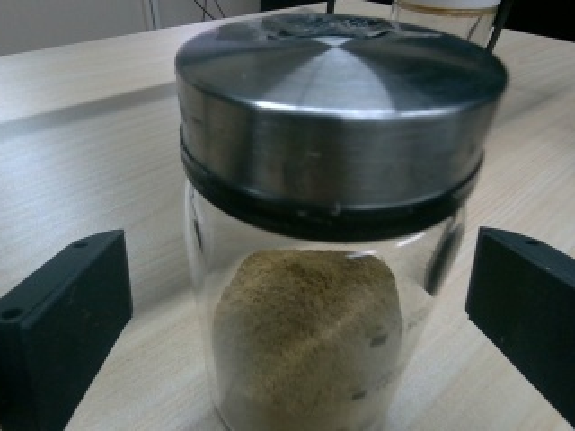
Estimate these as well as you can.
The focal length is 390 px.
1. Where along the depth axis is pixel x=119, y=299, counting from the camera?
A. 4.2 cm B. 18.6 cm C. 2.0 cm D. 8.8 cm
D
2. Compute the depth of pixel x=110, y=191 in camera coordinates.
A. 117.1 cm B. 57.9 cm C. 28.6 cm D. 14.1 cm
C
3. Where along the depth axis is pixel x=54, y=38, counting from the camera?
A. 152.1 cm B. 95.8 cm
A
